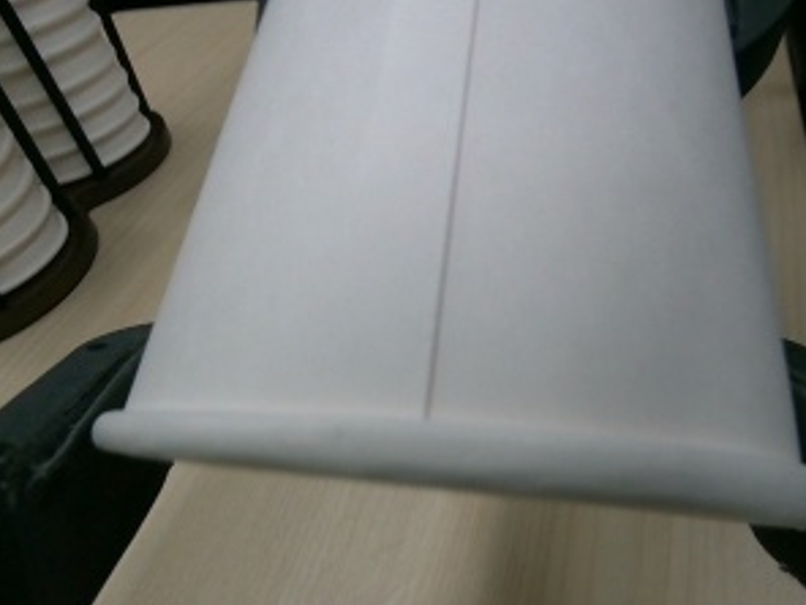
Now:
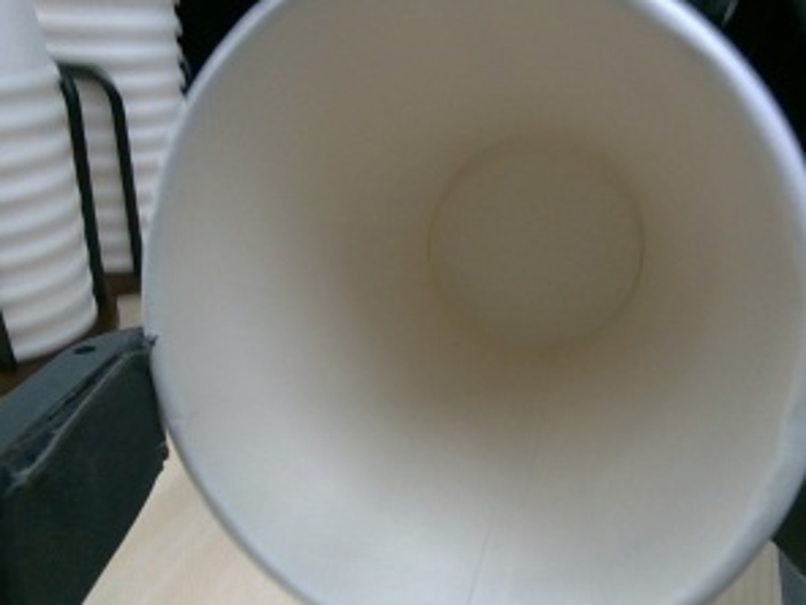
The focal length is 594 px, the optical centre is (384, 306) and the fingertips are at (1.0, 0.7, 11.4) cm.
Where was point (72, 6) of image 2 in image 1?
out of view
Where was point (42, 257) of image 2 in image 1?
out of view
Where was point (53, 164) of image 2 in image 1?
out of view
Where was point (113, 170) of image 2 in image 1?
[24, 71]
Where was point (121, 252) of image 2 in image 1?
[72, 159]
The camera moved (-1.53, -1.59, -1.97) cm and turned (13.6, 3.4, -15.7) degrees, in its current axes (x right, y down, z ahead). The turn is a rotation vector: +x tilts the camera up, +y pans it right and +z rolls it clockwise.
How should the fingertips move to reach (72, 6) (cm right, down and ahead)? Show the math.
Same point in image 1: out of view, so can't triangulate
Estimated depth ≈ 26.7 cm
Right of the camera ≈ -14.2 cm
Down from the camera ≈ -13.7 cm
From the fingertips = (right, down, depth) - fingertips = (-14.2, -13.7, 26.7) - (1.0, 0.7, 11.4) = (-15.2, -14.4, 15.3) cm
Between the fingers? no
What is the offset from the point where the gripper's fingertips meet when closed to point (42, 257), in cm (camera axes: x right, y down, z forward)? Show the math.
Same point in image 1: out of view, so can't triangulate
Estimated depth ≈ 25.5 cm
Right of the camera = (x - centre x) * depth / focal length = (42 - 384) * 25.5 / 594 = -14.7 cm
Down from the camera = (y - centre y) * depth / focal length = (257 - 306) * 25.5 / 594 = -2.1 cm
From the fingertips = (right, down, depth) - fingertips = (-14.7, -2.1, 25.5) - (1.0, 0.7, 11.4) = (-15.7, -2.8, 14.1) cm
Between the fingers? no
